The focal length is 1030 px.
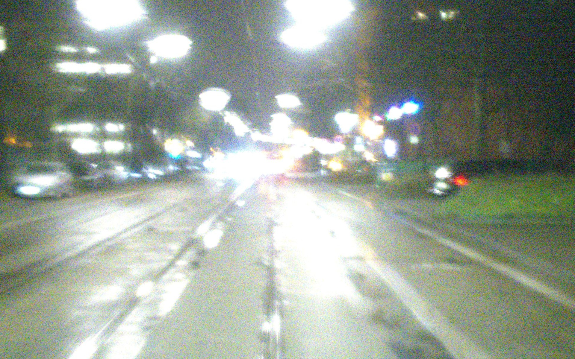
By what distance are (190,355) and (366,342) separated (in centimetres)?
152

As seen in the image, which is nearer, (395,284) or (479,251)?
(395,284)

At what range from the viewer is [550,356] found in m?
7.98

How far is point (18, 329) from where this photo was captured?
8896 mm

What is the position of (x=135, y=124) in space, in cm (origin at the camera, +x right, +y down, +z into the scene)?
(-972, -330, 6637)

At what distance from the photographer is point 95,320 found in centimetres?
955

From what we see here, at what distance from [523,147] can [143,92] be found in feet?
85.7

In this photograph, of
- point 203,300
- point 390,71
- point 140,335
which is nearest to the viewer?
point 140,335

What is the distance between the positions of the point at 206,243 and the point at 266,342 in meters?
9.40

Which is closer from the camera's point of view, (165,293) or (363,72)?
(165,293)

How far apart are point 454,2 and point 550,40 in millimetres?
3966

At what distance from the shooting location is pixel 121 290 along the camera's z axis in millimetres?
11459

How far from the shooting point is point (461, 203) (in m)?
24.2

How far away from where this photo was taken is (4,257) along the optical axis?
15213mm

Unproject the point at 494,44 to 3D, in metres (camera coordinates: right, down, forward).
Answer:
(7.71, -4.83, 37.88)

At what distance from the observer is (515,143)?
59427 mm

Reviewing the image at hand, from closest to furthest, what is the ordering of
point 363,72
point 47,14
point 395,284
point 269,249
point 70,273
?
point 395,284 < point 70,273 < point 269,249 < point 47,14 < point 363,72

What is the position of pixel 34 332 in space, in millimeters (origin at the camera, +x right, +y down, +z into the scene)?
(-2146, 1335, 8786)

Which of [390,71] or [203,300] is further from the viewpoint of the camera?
[390,71]

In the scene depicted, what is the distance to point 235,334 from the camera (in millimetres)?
8756

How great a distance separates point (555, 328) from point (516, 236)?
973 centimetres

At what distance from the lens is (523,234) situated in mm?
19885

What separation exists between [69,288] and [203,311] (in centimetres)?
259
